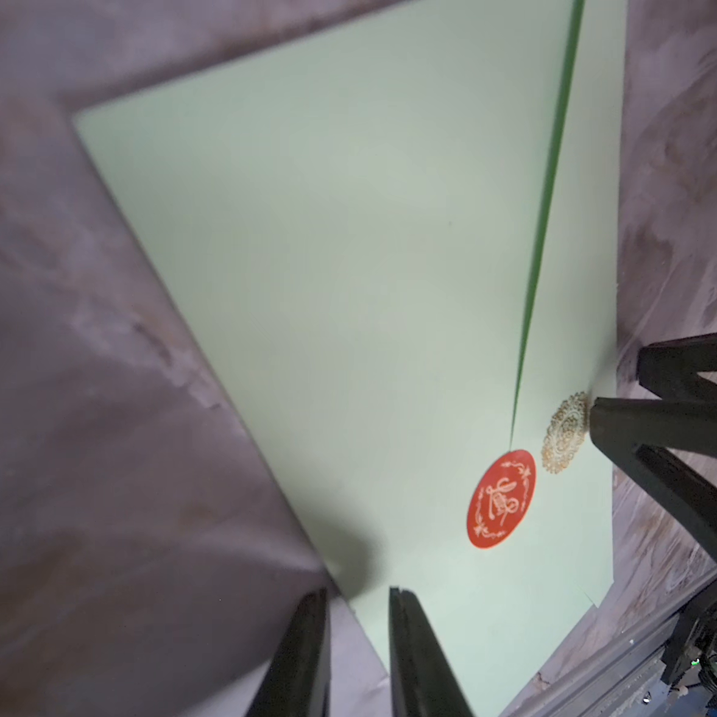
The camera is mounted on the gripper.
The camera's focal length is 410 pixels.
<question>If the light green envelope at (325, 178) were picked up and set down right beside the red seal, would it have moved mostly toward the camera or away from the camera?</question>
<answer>Away from the camera</answer>
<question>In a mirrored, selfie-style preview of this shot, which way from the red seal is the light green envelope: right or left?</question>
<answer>Right</answer>
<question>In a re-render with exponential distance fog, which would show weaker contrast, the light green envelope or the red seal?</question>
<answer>The red seal</answer>
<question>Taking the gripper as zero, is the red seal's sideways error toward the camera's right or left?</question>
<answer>Right</answer>
